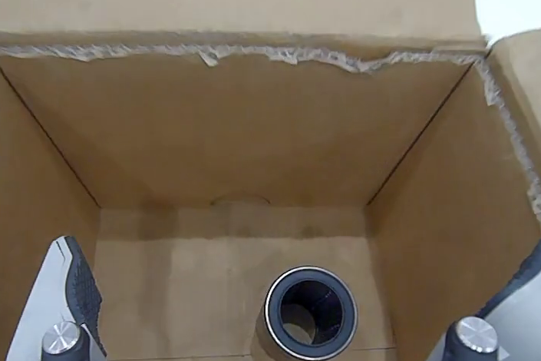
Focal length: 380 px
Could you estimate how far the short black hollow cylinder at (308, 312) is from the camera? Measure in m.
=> The camera sees the short black hollow cylinder at (308, 312) at a depth of 0.254 meters.
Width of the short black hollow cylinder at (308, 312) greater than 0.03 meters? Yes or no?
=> Yes
